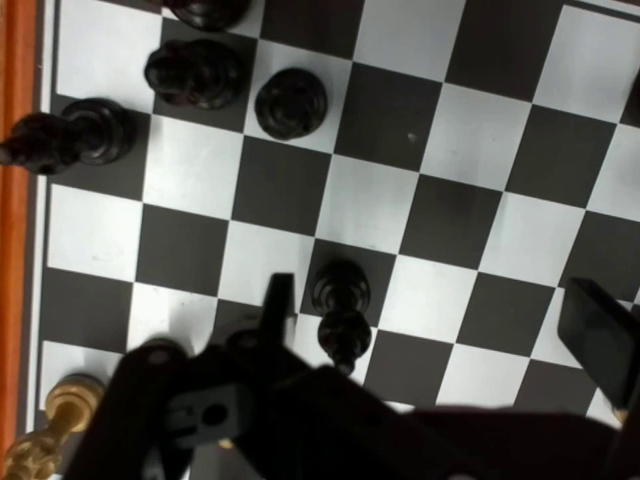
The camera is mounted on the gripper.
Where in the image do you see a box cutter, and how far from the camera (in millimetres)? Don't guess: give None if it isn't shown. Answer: None
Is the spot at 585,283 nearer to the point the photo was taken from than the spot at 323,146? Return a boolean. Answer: true
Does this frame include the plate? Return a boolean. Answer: false
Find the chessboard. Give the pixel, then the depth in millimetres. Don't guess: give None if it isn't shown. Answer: 447,213, 220 millimetres
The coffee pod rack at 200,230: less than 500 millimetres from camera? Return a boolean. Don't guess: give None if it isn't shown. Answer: None
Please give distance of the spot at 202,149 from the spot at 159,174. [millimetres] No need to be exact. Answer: 23 millimetres
